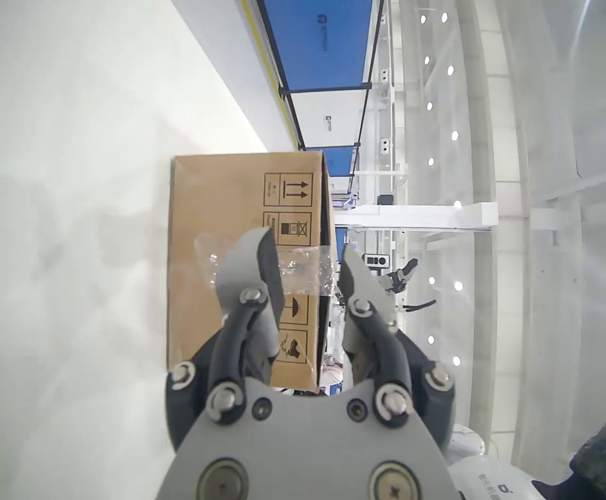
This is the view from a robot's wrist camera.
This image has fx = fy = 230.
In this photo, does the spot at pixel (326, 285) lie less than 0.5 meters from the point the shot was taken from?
yes
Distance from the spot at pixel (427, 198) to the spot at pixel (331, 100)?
Straight-line distance, the spot at pixel (331, 100) to the spot at pixel (427, 198): 4.31 meters.
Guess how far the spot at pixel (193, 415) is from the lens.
The z-distance from the camera to the spot at pixel (193, 415) is 0.06 meters.
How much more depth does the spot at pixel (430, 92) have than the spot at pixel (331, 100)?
The additional distance from the camera to the spot at pixel (430, 92), beyond the spot at pixel (331, 100), is 2.87 meters.
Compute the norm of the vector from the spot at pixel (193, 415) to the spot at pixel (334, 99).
The real-world distance between the spot at pixel (193, 415) and the spot at pixel (334, 99) is approximately 3.54 meters.
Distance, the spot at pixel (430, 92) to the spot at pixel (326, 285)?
A straight line from the spot at pixel (430, 92) to the spot at pixel (326, 285) would be 7.73 meters long.
